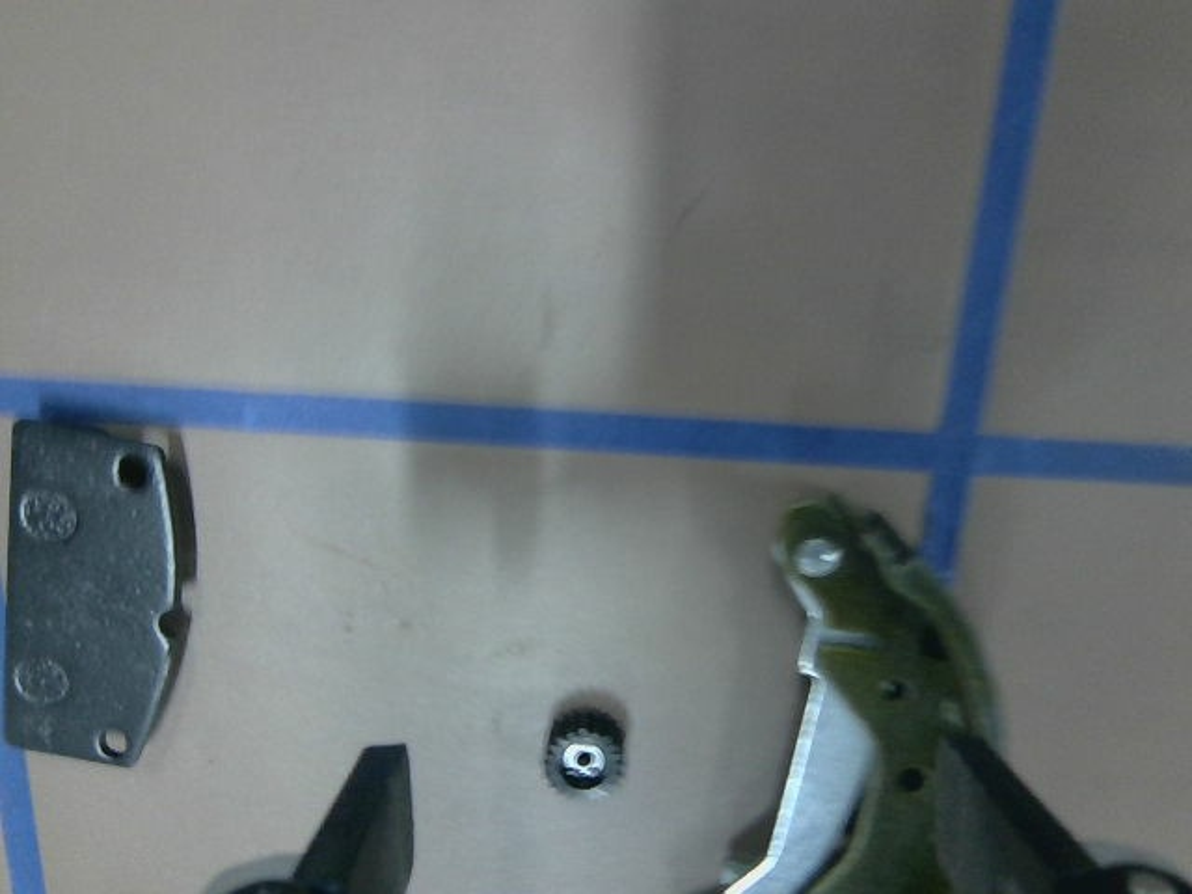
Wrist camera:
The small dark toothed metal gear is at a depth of 253 mm.
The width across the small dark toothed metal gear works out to 22 mm.
